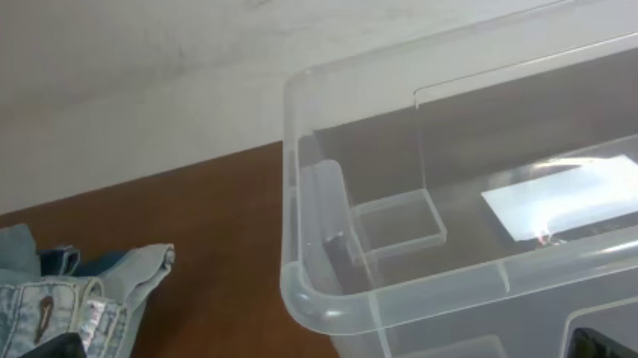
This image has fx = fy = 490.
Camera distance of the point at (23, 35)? about 22.5 in
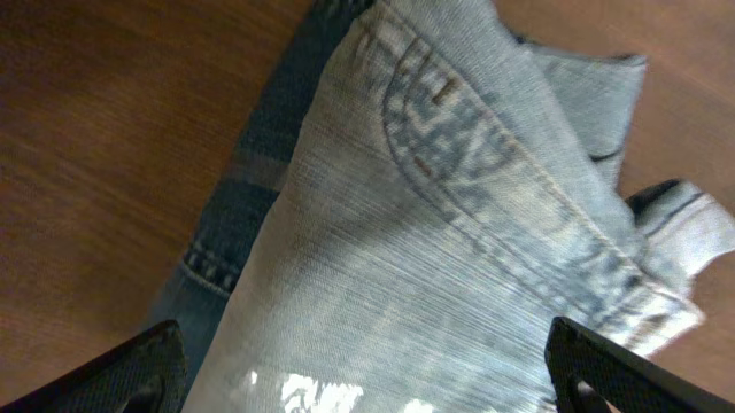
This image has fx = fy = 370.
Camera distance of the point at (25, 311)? about 6.9 in
